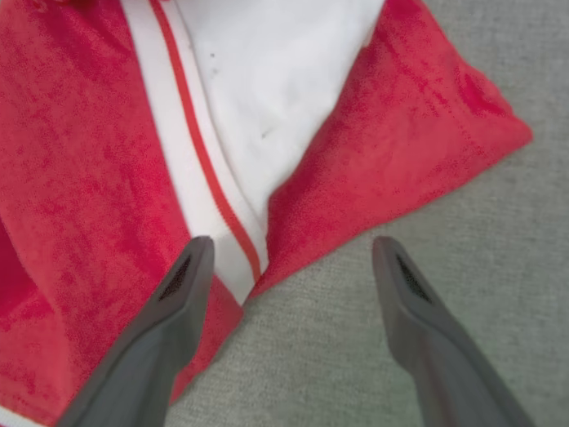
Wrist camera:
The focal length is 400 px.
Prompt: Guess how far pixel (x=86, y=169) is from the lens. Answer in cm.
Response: 13.3 centimeters

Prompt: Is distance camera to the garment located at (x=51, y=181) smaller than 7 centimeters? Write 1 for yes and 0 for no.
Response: 0

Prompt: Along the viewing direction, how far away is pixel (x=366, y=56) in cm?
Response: 14.7 centimeters

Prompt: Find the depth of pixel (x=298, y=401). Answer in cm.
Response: 13.2 centimeters

